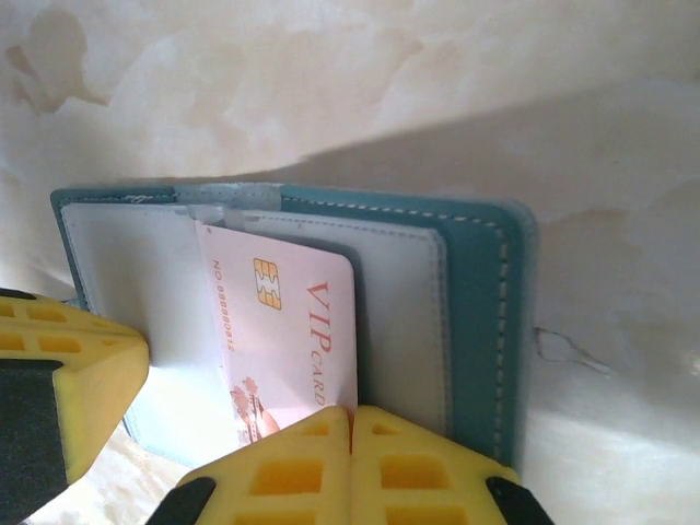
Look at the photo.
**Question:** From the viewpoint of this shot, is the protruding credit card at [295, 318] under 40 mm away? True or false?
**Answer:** false

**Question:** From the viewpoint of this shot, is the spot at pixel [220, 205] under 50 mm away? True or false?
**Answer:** false

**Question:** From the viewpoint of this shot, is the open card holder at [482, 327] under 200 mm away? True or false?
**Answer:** true

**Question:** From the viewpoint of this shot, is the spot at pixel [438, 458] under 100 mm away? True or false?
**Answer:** true

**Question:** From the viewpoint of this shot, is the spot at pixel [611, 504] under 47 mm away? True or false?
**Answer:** false

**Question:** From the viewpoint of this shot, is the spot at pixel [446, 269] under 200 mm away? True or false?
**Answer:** true

